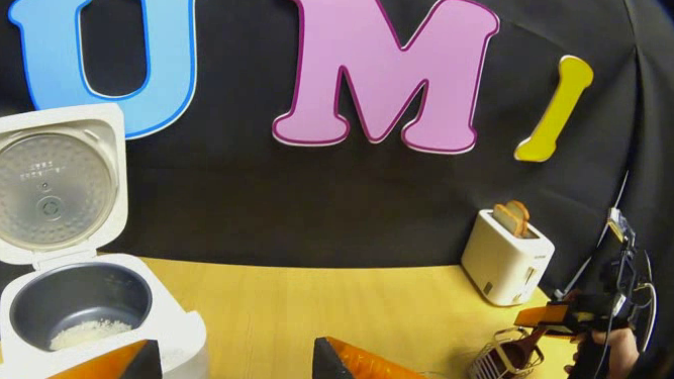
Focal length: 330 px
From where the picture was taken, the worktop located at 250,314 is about 20.8 in away.
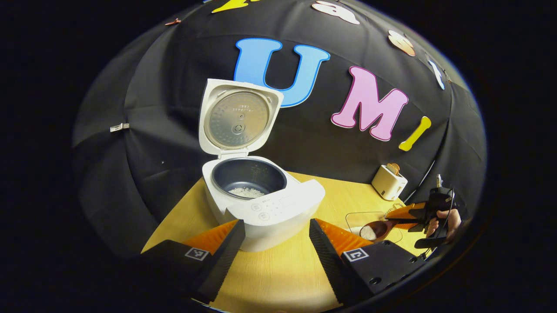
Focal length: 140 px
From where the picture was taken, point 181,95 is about 16.6 in away.
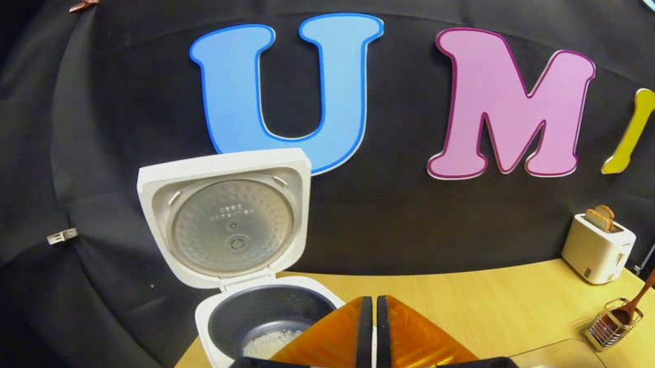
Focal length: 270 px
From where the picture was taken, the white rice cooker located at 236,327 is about 14.6 in away.
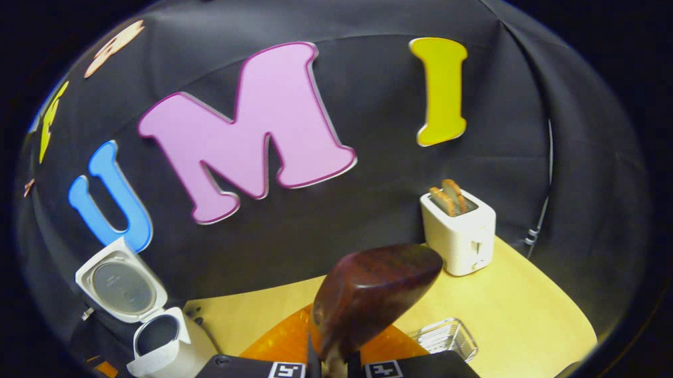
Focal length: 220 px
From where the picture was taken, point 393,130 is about 16.9 in away.
